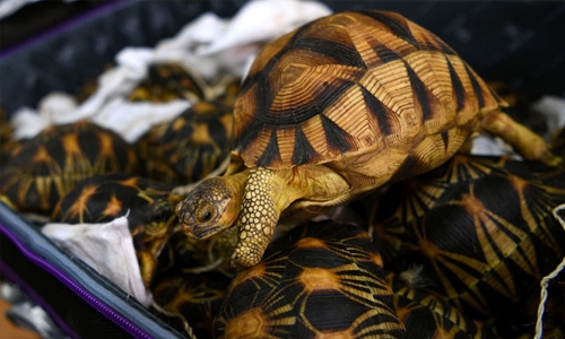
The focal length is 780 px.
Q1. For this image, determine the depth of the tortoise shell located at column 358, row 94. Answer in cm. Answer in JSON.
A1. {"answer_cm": 42.3}

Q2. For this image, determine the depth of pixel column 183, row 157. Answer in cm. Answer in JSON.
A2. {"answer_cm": 57.7}

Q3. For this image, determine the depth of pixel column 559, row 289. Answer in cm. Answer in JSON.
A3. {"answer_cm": 42.5}

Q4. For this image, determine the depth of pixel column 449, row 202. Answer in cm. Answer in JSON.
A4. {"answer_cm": 46.3}

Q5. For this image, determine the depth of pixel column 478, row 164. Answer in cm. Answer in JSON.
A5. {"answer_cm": 48.2}

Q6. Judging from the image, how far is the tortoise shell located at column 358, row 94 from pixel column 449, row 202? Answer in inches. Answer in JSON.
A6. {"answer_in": 3.7}

